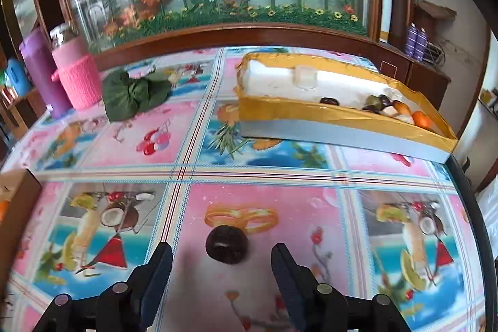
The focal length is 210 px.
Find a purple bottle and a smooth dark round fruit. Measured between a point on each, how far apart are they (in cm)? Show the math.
Purple bottle: at (58, 103), depth ≈ 33.4 cm
Smooth dark round fruit: at (226, 245), depth ≈ 12.5 cm
Offset in the image plane ≈ 42.5 cm
Depth offset = 33.4 − 12.5 = 20.9 cm
Total distance = √(offset in the image plane² + depth offset²) = √(42.5² + 20.9²) = 47.4 cm
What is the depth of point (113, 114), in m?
0.27
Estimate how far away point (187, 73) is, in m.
0.34
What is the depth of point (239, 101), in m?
0.18
